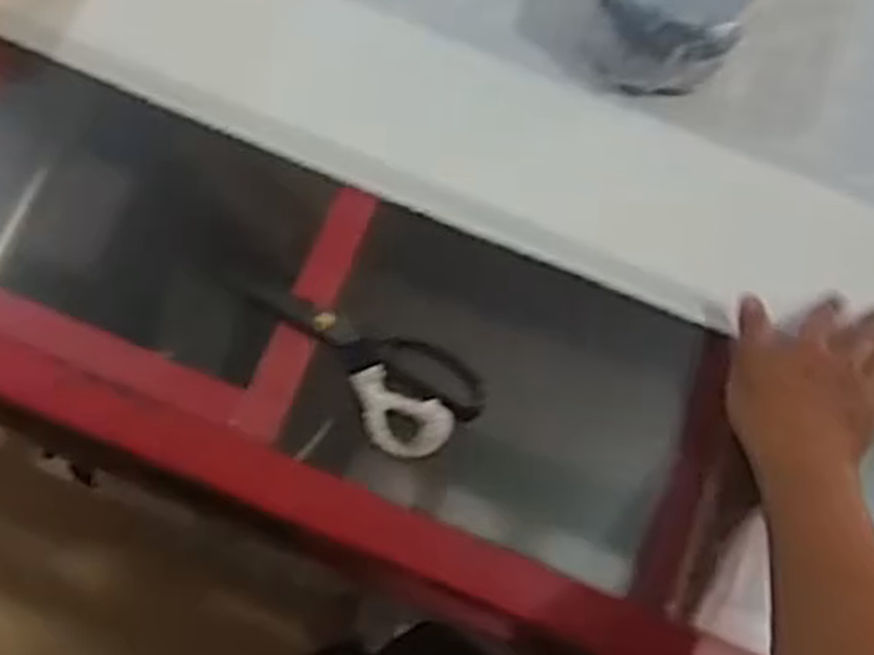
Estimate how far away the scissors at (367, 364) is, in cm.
70.8
